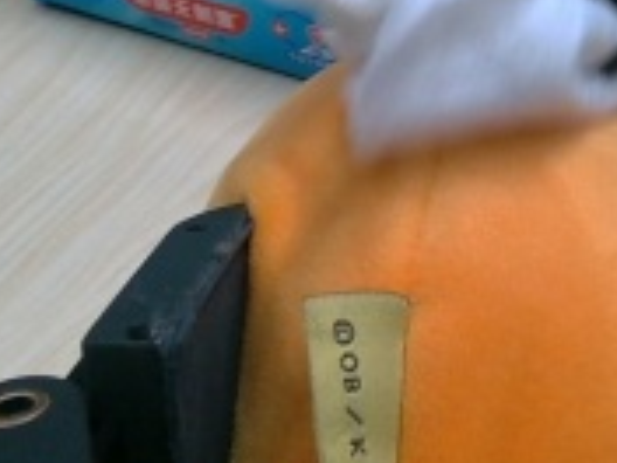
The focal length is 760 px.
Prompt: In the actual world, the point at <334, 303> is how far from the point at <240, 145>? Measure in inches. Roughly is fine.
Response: about 8 in

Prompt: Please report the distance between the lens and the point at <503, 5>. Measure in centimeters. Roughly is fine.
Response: about 8 cm

